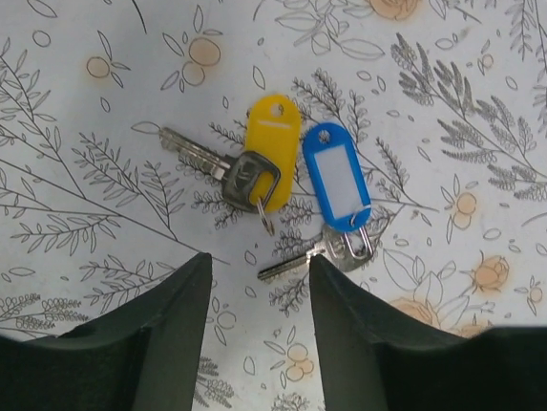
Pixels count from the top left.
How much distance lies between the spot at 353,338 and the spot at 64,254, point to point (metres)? ~0.122 metres.
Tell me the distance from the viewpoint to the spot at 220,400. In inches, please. ~6.4 inches.
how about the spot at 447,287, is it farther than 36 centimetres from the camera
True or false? False.
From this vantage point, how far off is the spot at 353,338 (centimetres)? ~7.9 centimetres.
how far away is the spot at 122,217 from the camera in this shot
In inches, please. ~5.9 inches.
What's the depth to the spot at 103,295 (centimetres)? ~15.0 centimetres.
